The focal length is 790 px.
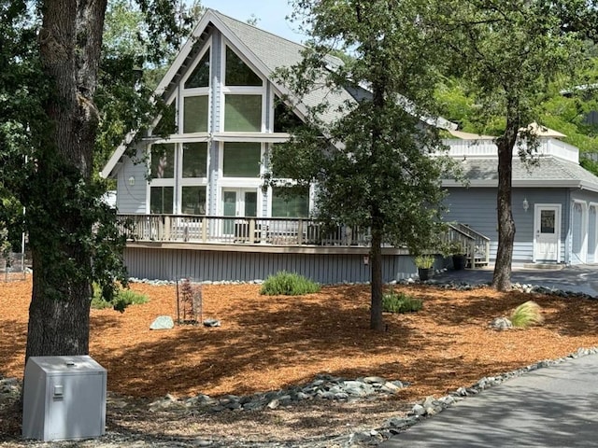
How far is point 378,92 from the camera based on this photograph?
15.1m

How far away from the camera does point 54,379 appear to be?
26.0 feet

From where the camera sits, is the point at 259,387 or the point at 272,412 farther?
the point at 259,387

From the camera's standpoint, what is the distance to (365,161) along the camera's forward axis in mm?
14500

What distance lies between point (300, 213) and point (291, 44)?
26.4ft

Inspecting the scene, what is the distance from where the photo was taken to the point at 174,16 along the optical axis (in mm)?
12406

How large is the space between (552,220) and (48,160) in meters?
22.4

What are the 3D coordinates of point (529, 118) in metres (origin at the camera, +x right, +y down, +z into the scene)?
(5.09, -2.34, 17.50)

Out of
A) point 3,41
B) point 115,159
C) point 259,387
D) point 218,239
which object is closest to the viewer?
point 3,41

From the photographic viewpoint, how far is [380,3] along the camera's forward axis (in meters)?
14.1

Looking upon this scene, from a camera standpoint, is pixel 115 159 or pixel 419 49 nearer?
pixel 419 49

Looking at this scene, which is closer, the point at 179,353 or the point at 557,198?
the point at 179,353

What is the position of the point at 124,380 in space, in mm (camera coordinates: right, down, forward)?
(-2916, 2619, 13250)

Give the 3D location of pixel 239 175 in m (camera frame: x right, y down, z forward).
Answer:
(-1.86, -1.54, 24.78)

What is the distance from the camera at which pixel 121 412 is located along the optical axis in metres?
11.0

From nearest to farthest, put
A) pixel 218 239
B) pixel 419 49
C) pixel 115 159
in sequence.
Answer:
pixel 419 49 → pixel 218 239 → pixel 115 159

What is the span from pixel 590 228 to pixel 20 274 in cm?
2141

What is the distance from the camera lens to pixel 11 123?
8.00 m

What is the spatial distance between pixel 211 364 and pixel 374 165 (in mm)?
4519

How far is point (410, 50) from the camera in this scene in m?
14.1

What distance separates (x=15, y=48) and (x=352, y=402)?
5934 mm

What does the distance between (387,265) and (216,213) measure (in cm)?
585

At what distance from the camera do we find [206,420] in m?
10.0
